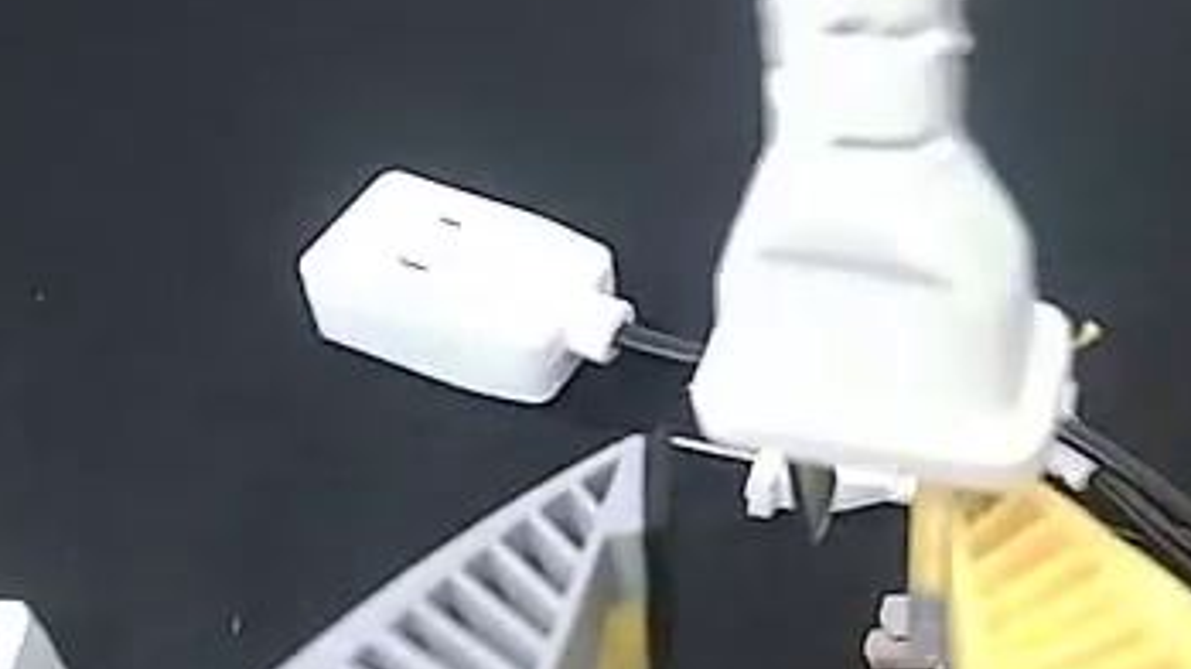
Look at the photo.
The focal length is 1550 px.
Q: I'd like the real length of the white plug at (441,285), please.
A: Roughly 5.6cm at its longest.
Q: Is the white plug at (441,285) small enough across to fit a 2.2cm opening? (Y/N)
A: N
